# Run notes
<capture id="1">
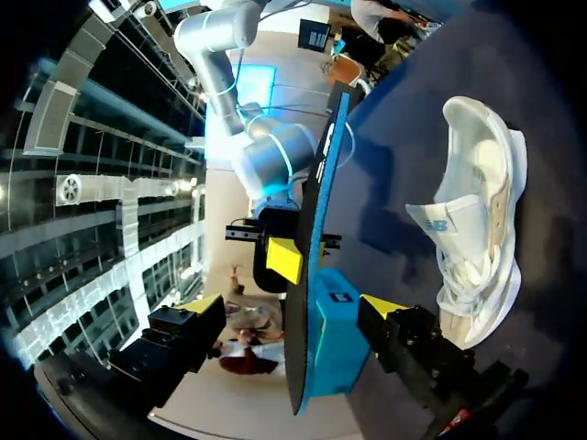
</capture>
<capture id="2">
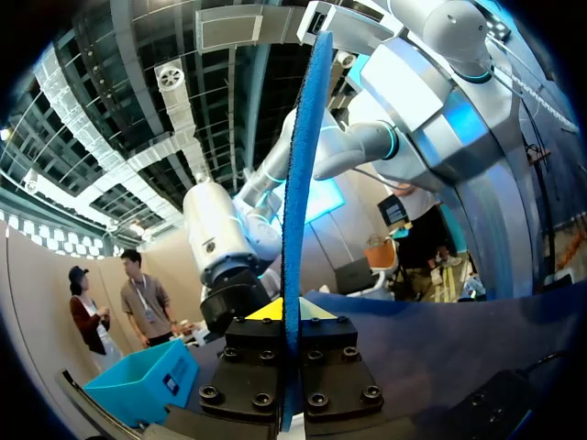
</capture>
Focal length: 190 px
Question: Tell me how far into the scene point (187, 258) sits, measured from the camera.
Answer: 223.8 cm.

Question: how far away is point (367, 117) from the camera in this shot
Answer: 51.8 cm.

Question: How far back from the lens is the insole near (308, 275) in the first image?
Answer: 10.2 cm.

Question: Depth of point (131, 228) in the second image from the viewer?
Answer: 506.4 cm.

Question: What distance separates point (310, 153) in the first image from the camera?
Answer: 35.3 cm.

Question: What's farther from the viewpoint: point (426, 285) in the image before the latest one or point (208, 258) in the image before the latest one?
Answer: Point (208, 258) in the image before the latest one.

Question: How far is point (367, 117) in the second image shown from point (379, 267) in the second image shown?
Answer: 149.3 cm.

